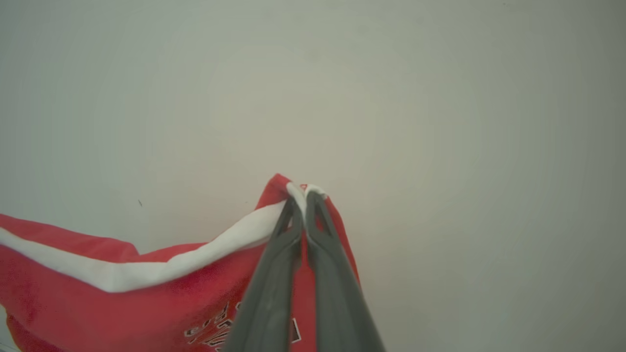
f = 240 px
### From where the camera stands, is pixel 576,164 or pixel 61,180 closer?
Pixel 576,164, it seems.

### From where the camera stands, is pixel 455,12 or pixel 158,187 closer?
Pixel 455,12, it seems.

### Checking: how far is pixel 461,179 from my camera right now? (in centimeters)
The camera is 23.4 centimetres from pixel 461,179.

### Tell me how far it is between pixel 461,179 and pixel 158,187. (in centimeters)
Around 31.9 centimetres, point to point.

